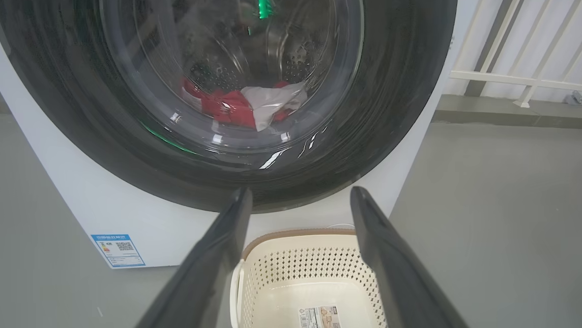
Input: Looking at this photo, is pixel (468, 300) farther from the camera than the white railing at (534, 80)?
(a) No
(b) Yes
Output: a
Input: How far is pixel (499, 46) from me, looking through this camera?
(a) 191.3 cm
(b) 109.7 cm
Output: b
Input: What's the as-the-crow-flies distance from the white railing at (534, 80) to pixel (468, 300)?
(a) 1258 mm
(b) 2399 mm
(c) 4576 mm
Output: a
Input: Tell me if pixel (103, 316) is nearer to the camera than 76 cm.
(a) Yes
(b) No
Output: a
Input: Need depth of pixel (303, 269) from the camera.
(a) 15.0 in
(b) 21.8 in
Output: b
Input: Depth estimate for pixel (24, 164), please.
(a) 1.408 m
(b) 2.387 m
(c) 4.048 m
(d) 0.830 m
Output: d
